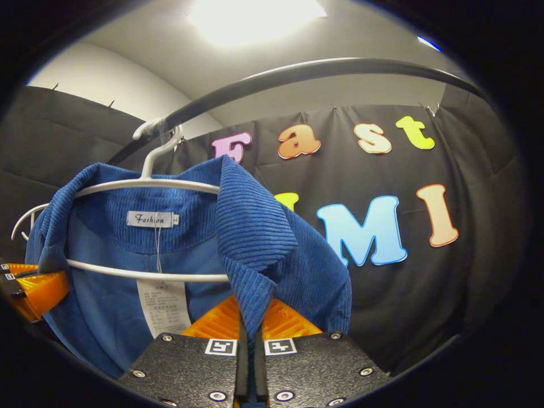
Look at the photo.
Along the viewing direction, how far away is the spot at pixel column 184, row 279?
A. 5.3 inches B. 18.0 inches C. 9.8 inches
A
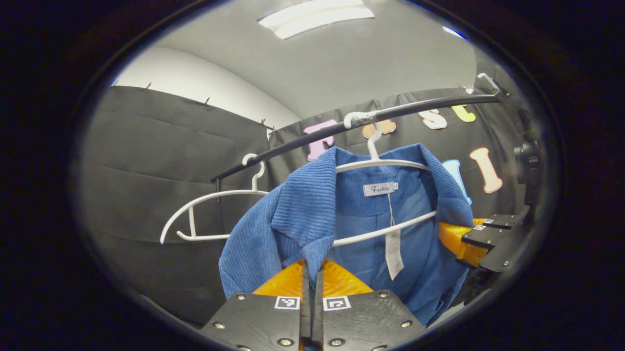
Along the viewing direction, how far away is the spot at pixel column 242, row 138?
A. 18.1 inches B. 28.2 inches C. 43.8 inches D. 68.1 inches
C
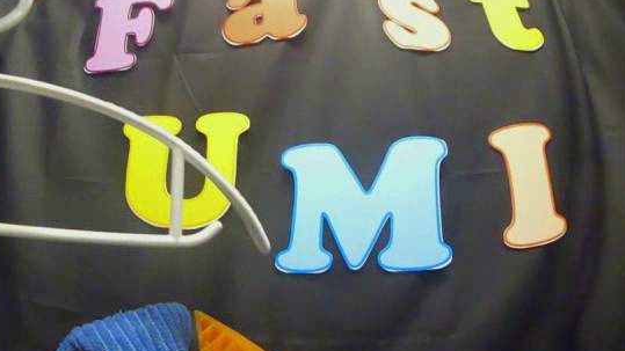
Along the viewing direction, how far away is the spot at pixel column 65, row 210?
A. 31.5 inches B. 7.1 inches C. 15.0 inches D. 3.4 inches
A
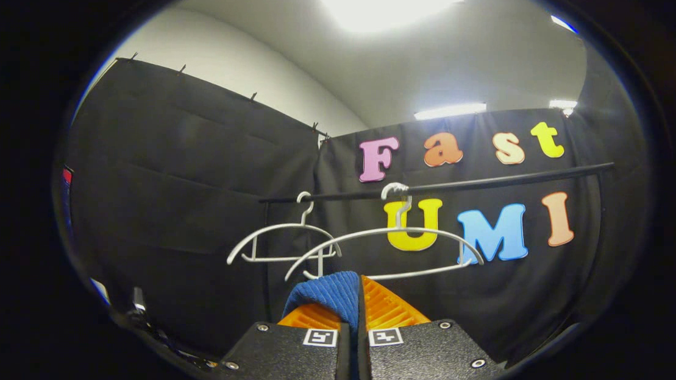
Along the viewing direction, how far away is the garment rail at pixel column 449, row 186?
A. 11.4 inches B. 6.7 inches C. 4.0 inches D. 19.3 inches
A
